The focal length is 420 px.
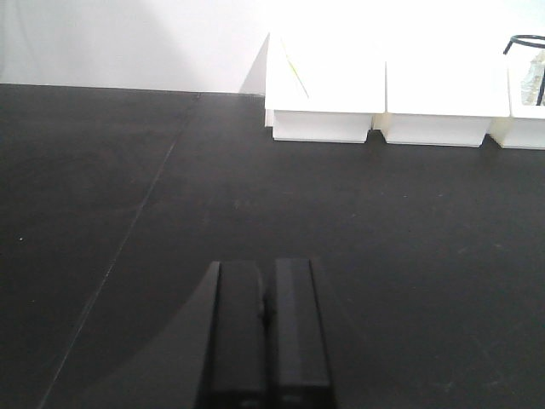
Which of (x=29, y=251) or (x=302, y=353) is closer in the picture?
(x=302, y=353)

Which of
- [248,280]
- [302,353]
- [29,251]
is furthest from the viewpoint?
[29,251]

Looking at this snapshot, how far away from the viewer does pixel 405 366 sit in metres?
0.281

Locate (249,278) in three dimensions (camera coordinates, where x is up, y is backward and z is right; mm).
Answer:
(-22, -103, -3)

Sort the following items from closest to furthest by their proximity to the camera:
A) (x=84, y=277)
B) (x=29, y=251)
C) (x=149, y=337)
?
(x=149, y=337) < (x=84, y=277) < (x=29, y=251)

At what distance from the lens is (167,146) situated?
0.565m

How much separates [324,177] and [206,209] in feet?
0.495

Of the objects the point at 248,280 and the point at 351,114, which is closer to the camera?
the point at 248,280

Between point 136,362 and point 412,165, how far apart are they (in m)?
0.509

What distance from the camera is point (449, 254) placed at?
1.258ft

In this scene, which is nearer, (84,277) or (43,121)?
(84,277)

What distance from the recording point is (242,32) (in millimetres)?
719

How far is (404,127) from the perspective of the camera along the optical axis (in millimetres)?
571

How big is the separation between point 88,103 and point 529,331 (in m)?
0.665

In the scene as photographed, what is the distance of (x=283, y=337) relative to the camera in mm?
82

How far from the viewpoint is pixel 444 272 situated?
36.3cm

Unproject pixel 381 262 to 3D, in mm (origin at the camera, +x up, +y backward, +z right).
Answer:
(-66, -372, 104)

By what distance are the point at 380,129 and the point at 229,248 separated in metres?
0.330

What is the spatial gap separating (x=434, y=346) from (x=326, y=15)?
569mm

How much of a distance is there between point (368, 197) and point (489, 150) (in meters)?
0.232

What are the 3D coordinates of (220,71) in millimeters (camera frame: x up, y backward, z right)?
(209, -753, -77)

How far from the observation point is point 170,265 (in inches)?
14.21

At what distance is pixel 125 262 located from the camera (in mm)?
362
